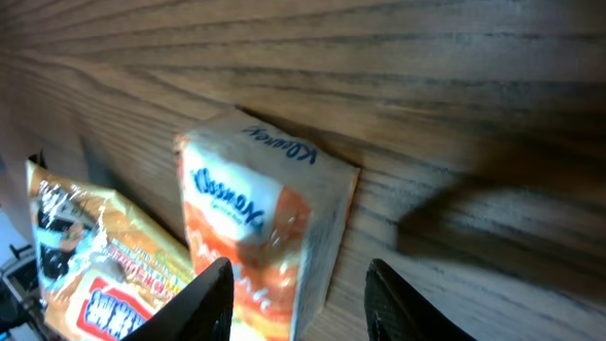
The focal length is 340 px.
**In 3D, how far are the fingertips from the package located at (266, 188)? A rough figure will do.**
3 centimeters in a straight line.

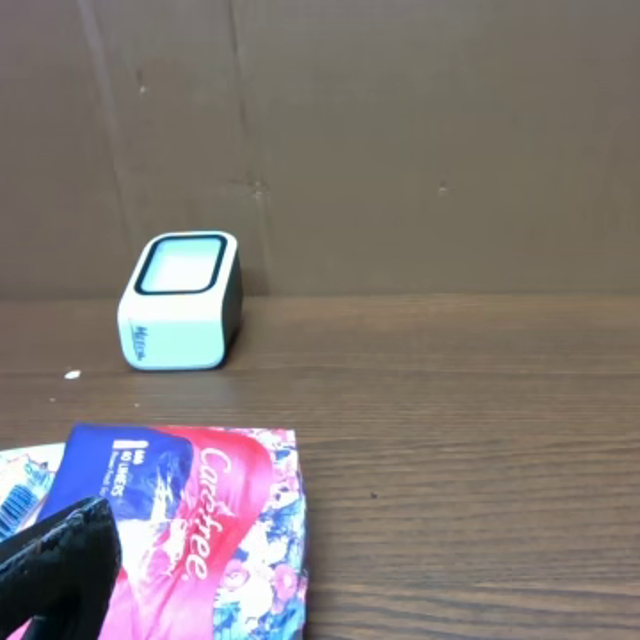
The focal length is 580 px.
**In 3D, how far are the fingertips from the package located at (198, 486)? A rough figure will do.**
21 centimeters in a straight line.

